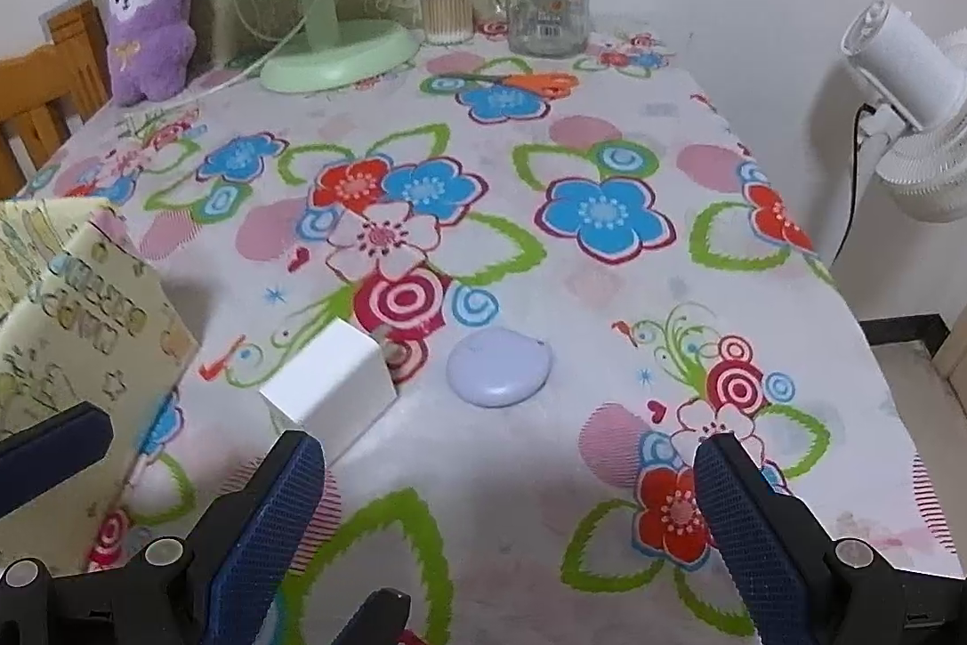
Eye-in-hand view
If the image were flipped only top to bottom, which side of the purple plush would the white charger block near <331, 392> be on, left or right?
right
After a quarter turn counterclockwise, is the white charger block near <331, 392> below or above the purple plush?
above
